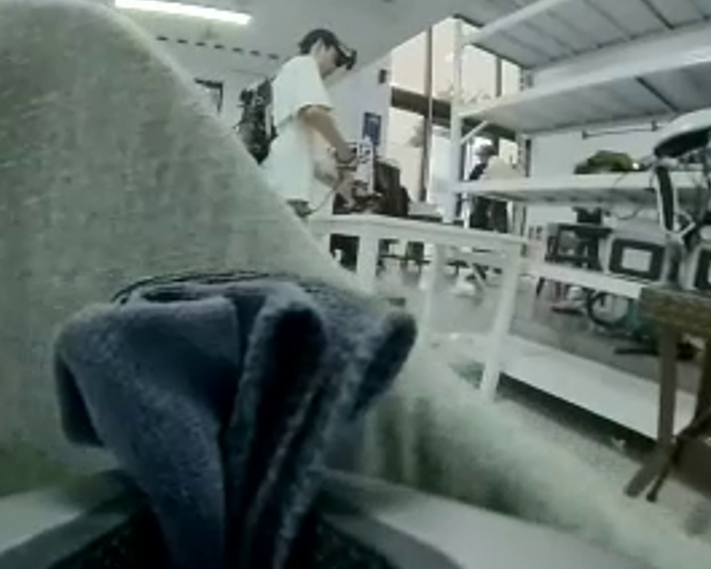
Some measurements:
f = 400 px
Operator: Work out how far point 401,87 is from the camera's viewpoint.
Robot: 5.88m
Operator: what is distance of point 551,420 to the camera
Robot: 1.75m
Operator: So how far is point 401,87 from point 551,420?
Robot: 5.42m
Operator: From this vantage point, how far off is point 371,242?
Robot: 1.50m
